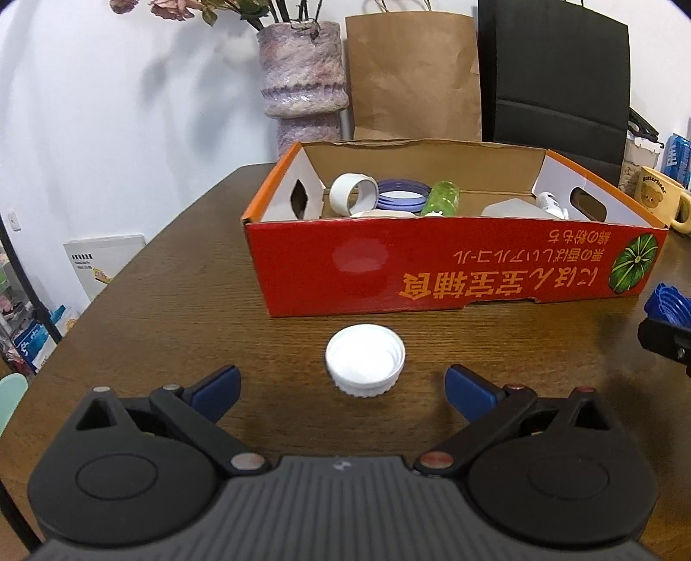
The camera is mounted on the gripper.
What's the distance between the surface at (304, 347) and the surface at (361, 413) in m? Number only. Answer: 0.057
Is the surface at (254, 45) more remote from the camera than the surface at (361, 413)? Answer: Yes.
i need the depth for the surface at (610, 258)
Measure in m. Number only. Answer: 0.178
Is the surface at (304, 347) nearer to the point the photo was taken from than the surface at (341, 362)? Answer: No.
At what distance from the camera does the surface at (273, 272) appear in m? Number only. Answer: 0.188
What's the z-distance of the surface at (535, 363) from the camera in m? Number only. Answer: 0.166
